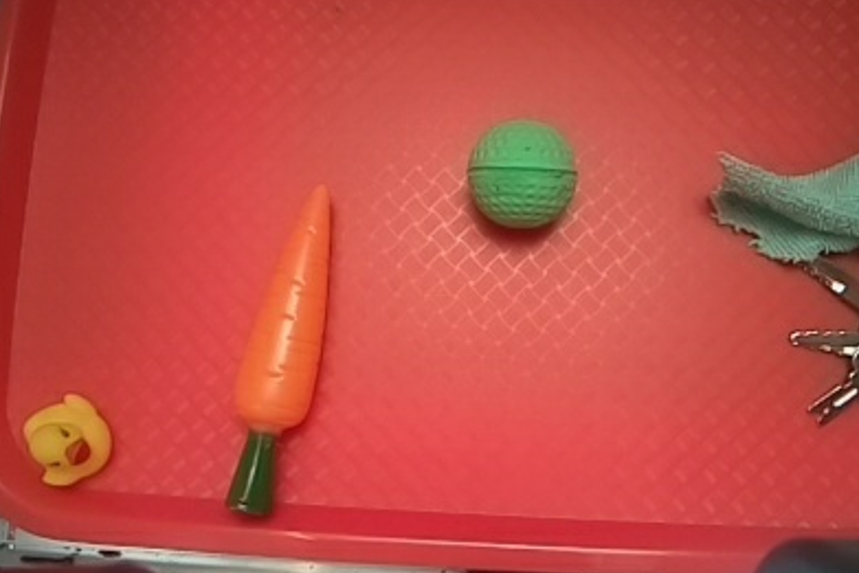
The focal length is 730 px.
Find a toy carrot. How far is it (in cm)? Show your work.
Pixel: (284, 341)
Edges: (243, 515), (325, 189)
Apparent size = √((325 − 243)² + (515 − 189)²) = 336 px
Physical size ≈ 13.3 cm
Distance = focal length × physical size ÷ apparent size = 730 × 13.3 ÷ 336 = 28.9 cm
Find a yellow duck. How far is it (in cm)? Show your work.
Pixel: (64, 440)
Edges: (34, 458), (107, 422)
Apparent size = √((107 − 34)² + (458 − 422)²) = 81 px
Physical size ≈ 3.2 cm
Distance = focal length × physical size ÷ apparent size = 730 × 3.2 ÷ 81 = 28.8 cm
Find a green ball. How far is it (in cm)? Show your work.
Pixel: (521, 174)
Edges: (522, 121), (522, 229)
Apparent size = 229 − 121 = 108 px
Physical size ≈ 4.2 cm
Distance = focal length × physical size ÷ apparent size = 730 × 4.2 ÷ 108 = 28.4 cm
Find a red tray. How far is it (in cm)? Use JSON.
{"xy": [433, 525], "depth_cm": 28.4}
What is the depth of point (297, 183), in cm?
30.5
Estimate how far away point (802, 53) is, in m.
0.31
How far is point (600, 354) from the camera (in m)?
0.30
